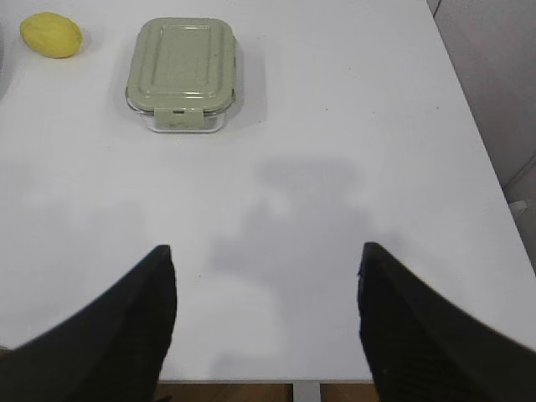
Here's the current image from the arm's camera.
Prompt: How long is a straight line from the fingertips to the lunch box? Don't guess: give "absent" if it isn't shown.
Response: 33.7 centimeters

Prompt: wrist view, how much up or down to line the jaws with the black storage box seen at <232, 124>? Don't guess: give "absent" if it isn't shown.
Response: absent

